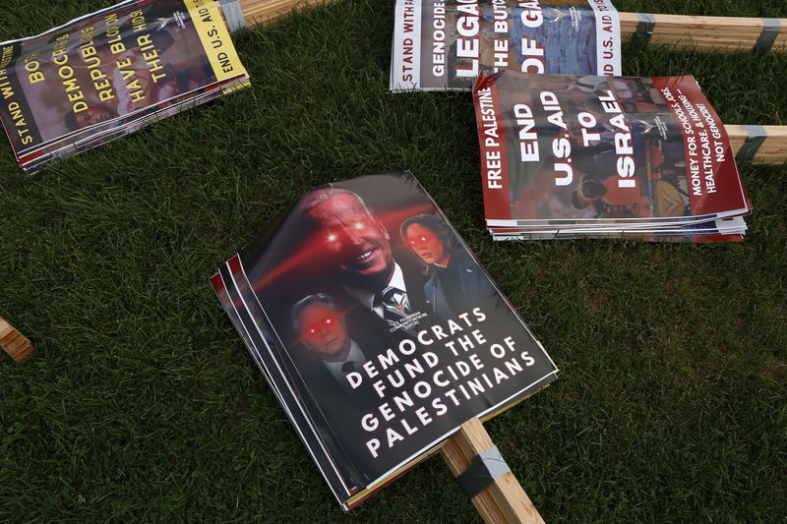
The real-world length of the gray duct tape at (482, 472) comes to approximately 0.09 m.
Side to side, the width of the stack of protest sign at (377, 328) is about 0.45 m.
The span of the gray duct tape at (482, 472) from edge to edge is 0.05 m.
